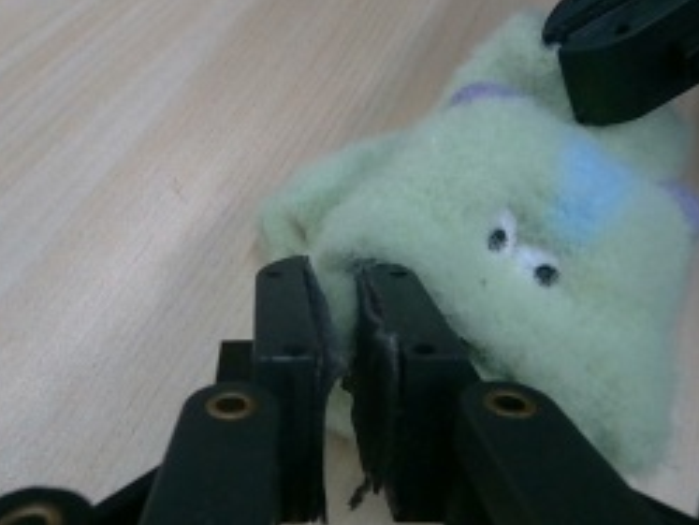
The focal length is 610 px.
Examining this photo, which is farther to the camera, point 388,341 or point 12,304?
point 12,304

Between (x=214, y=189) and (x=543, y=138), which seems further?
(x=214, y=189)

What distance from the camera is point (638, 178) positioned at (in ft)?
0.356

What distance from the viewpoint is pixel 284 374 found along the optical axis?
7.3 centimetres

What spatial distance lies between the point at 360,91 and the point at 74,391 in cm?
11.7

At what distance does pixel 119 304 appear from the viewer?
0.136 m

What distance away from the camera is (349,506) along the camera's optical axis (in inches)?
5.15

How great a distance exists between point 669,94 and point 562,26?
2.4cm

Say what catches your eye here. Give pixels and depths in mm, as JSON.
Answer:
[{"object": "plush toy", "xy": [517, 276], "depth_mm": 94}]

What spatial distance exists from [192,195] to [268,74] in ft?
0.159

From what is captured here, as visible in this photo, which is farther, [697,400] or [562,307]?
[697,400]

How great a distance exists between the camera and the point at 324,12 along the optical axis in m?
0.196

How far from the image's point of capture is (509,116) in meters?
0.106

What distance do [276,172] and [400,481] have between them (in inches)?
4.15

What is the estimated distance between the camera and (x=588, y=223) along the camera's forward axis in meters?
0.099

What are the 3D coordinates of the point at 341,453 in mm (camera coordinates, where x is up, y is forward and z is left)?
(-39, 125, 2)

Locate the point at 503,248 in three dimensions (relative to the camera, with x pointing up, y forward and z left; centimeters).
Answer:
(0.2, 9.6, -2.3)

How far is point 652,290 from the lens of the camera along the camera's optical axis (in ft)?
0.325
